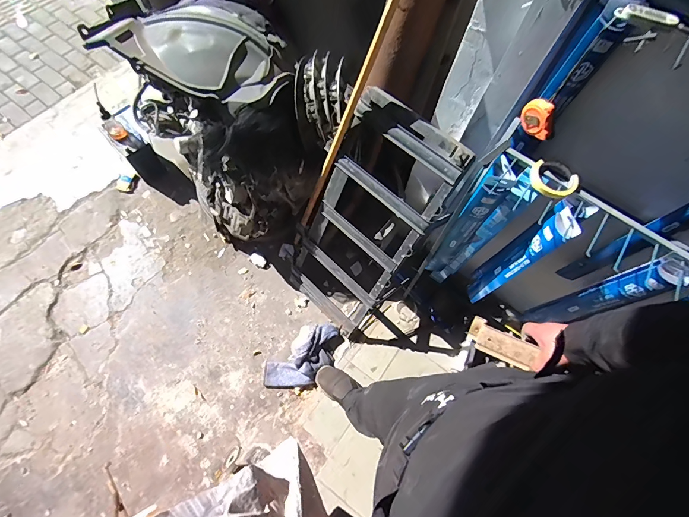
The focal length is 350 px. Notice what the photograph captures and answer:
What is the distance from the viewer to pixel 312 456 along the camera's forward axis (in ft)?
4.122

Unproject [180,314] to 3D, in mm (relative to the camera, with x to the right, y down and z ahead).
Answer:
(-678, 230, 1431)

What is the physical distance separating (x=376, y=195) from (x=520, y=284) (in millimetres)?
707

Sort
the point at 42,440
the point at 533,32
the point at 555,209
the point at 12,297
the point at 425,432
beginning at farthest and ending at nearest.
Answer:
the point at 12,297 → the point at 42,440 → the point at 555,209 → the point at 533,32 → the point at 425,432

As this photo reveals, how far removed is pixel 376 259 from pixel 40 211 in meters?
1.545

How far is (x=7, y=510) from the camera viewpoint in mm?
1155

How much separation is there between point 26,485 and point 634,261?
6.497ft

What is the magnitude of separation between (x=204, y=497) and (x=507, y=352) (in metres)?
0.595

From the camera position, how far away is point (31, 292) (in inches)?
56.42

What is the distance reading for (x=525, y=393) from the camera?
0.346m

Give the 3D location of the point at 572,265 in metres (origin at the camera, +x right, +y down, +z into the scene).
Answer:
(0.716, 0.021, 1.082)

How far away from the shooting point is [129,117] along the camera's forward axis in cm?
162.3

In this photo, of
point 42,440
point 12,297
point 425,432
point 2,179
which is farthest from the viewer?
point 2,179

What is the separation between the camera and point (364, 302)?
4.218ft

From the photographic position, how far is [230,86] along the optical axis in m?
1.050

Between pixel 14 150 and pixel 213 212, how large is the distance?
1.190 meters

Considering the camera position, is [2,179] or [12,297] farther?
[2,179]

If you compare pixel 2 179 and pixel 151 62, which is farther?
pixel 2 179

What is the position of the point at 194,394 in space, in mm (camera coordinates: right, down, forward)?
(-575, 522, 1323)

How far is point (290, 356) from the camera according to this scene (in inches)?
53.88

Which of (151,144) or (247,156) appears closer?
(247,156)

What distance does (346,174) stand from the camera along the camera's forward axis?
1123 mm

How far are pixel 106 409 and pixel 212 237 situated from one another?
30.43 inches
